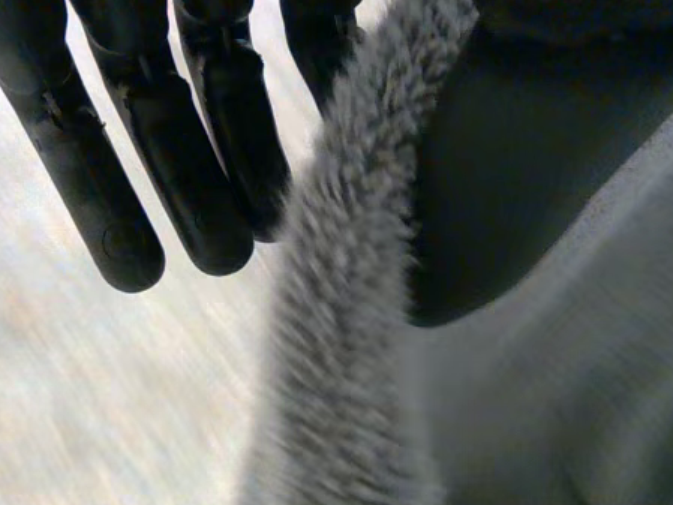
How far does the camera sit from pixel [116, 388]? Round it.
0.58 m
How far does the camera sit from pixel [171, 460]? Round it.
0.59 m
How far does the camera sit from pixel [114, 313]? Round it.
0.60 m
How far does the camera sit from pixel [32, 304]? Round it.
0.58 m
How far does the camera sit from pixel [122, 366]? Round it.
0.59 m
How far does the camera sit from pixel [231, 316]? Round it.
0.62 m
